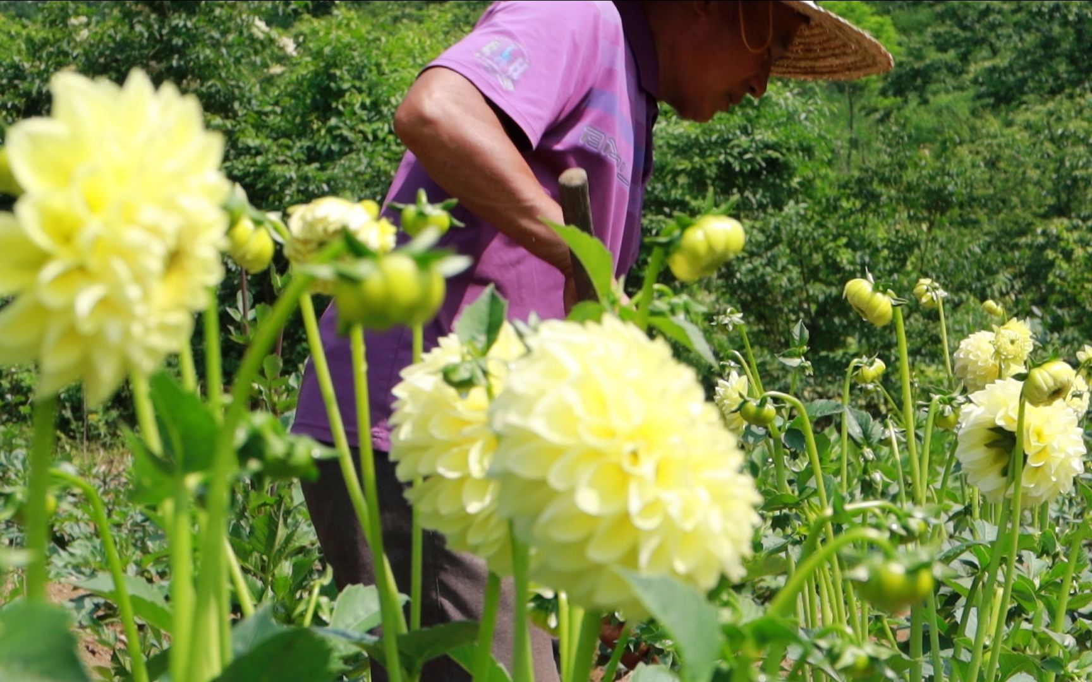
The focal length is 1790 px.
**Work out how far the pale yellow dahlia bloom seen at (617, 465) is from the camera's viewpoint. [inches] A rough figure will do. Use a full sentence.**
From the look of it, the pale yellow dahlia bloom seen at (617, 465) is 35 inches from the camera.

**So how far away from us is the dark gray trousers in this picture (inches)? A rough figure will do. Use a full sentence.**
The camera is separated from the dark gray trousers by 75 inches.

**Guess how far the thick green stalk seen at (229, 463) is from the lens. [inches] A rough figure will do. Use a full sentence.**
Seen from the camera, the thick green stalk seen at (229, 463) lies at a depth of 33 inches.

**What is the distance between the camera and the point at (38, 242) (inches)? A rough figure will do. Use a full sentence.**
From the viewpoint of this photo, the point at (38, 242) is 31 inches away.

